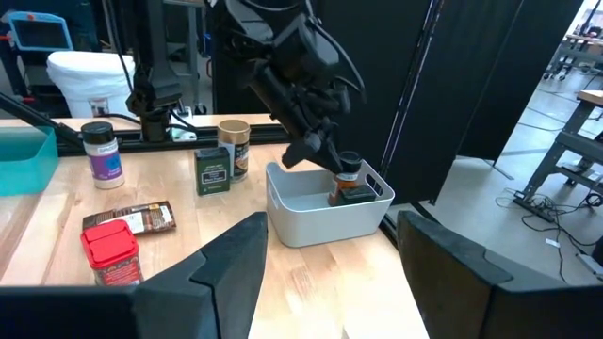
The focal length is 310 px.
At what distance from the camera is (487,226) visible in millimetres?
2004

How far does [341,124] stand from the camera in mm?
1543

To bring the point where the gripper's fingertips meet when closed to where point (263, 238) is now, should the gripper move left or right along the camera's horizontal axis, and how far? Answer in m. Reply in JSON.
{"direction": "left", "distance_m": 0.023}

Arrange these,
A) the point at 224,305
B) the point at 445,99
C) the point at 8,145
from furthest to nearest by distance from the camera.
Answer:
the point at 445,99
the point at 8,145
the point at 224,305

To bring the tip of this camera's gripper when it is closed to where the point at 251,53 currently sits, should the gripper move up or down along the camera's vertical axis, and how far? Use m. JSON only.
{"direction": "up", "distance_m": 0.183}

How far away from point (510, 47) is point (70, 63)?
288.9 cm

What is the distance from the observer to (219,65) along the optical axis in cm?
139.2

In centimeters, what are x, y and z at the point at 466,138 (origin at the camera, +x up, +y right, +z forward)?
(27.7, 139.8, 260.0)

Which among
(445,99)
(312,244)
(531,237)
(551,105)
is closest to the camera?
(312,244)

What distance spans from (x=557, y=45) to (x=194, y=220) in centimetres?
292.7

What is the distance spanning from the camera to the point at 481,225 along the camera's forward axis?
200.6 cm

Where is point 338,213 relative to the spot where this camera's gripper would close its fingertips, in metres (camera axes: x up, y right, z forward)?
(-0.045, 0.042, 0.354)

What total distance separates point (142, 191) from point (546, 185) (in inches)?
124.89

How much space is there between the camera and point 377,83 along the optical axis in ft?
4.804

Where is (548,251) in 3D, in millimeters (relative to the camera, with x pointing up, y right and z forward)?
(-500, 1515, 1866)

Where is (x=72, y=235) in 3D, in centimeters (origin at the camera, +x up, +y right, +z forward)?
(-9.4, -33.6, 43.7)

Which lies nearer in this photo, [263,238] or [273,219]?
[263,238]

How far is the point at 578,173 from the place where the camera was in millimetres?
2343

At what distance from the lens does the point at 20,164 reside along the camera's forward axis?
46.8 centimetres

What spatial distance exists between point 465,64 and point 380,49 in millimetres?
505

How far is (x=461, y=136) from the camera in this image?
1.829 meters

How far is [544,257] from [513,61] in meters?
1.410

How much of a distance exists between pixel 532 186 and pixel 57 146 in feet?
9.535

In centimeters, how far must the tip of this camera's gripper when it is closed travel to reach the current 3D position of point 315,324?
31.8

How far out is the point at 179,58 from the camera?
2963 mm

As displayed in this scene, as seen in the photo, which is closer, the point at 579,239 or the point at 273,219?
the point at 273,219

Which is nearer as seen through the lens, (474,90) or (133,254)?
(133,254)
